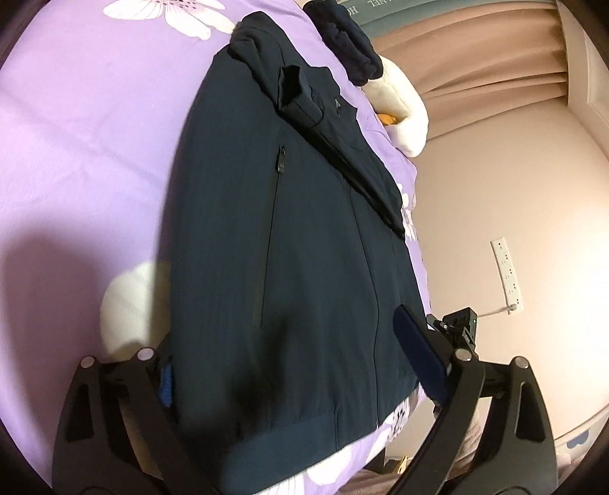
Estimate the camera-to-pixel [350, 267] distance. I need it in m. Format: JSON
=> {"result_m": 0.267}
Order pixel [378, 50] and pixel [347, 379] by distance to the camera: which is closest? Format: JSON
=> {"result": "pixel [347, 379]"}
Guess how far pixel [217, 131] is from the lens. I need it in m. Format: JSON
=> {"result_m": 0.156}
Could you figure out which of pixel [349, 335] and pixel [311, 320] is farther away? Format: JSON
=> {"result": "pixel [349, 335]"}
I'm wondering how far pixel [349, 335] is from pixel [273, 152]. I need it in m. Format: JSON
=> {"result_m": 0.195}
